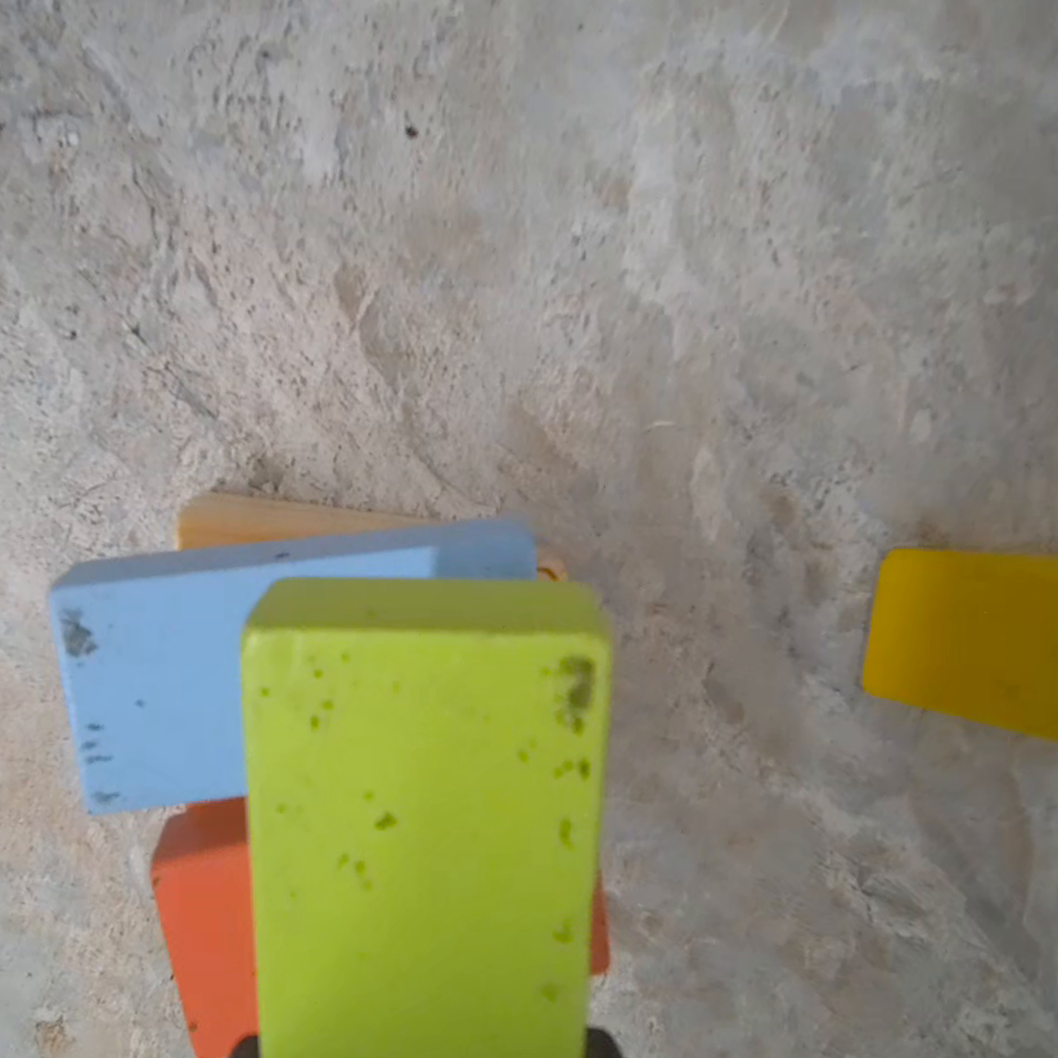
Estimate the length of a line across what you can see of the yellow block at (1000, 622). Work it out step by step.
True span ≈ 3.0 cm
Edge pixels: (977, 720), (1016, 556)
Apparent span = √((1016 − 977)² + (720 − 556)²) = 169 px
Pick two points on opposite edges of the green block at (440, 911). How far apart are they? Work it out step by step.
True span ≈ 2.8 cm
Edge pixels: (254, 909), (587, 913)
Apparent span = √((587 − 254)² + (913 − 909)²) = 333 px
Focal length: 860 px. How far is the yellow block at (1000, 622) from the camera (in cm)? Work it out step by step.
Depth = focal length × true span / apparent span = 860 × 3.0 / 169 = 15.3 cm
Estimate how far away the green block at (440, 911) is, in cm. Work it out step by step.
Depth = focal length × true span / apparent span = 860 × 2.8 / 333 = 7.2 cm
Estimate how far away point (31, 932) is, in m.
0.18
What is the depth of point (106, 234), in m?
0.15
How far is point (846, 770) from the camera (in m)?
0.19
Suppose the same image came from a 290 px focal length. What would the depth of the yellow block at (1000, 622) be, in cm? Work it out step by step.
Depth = focal length × true span / apparent span = 290 × 3.0 / 169 = 5.1 cm
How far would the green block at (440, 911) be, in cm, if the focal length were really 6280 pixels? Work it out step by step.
Depth = focal length × true span / apparent span = 6280 × 2.8 / 333 = 52.8 cm
